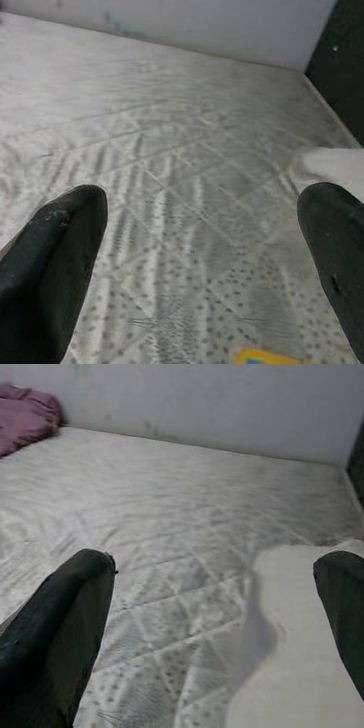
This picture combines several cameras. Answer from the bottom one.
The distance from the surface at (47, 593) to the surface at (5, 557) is 696 mm.
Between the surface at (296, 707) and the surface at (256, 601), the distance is 182 mm.
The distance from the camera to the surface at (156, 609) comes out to 570 mm.
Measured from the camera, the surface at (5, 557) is 671 mm away.
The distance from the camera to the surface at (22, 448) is 1202 mm.
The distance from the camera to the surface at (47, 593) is 68 mm.
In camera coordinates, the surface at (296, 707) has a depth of 286 mm.
